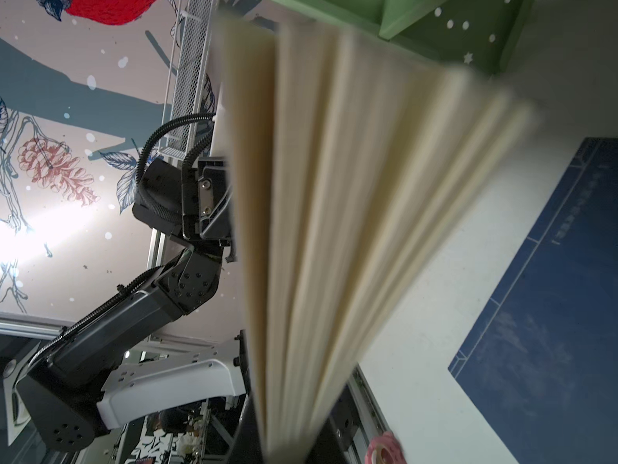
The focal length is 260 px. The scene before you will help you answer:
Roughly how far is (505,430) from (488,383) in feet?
0.085

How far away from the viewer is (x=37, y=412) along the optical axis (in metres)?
0.295

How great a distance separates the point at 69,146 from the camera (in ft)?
1.716

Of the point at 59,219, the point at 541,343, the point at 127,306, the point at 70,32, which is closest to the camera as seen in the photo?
the point at 541,343

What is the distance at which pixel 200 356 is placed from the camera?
1.252 feet

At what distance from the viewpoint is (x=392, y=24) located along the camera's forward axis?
0.677 feet

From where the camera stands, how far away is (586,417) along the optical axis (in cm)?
15.6

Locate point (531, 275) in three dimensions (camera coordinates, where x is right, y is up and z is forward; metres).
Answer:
(0.150, -0.028, 0.194)

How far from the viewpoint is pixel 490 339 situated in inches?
8.28

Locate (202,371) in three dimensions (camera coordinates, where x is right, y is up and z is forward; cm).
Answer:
(-15.0, -18.2, 36.1)

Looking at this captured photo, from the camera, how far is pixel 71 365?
30.6 cm

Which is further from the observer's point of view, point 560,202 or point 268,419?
point 560,202

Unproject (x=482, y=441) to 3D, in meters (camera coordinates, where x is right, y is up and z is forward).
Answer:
(0.127, -0.145, 0.210)

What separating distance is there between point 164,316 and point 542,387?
0.352 m

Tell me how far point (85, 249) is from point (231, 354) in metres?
0.491

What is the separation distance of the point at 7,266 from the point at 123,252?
261mm

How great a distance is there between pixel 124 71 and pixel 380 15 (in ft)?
1.765

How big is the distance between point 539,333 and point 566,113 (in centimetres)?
14.5

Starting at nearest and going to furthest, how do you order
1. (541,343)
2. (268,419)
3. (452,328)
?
(268,419)
(541,343)
(452,328)

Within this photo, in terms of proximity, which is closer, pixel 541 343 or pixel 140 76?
pixel 541 343

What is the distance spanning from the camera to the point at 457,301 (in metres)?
0.252

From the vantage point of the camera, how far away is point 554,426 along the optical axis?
167mm

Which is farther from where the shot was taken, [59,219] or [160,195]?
[59,219]
